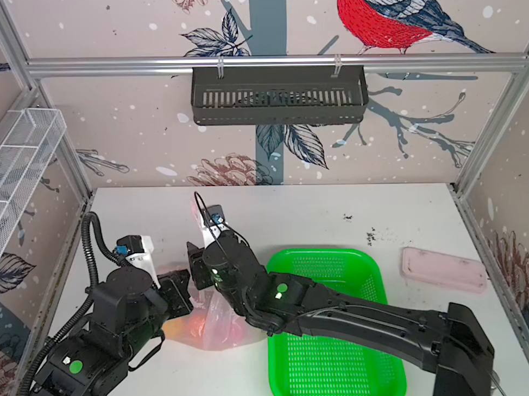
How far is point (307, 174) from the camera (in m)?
1.26
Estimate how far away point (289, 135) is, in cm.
117.2
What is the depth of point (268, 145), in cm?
119.2
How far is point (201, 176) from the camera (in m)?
1.27
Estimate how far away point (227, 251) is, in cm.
56.3
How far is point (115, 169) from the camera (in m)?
1.24
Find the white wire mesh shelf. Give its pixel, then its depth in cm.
(18, 158), 88.9 cm
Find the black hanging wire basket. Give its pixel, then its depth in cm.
(214, 102), 96.3 cm
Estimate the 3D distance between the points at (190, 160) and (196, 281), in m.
0.64
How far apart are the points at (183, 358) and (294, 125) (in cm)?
69.5
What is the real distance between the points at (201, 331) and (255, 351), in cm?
13.6
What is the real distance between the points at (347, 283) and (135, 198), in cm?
70.4
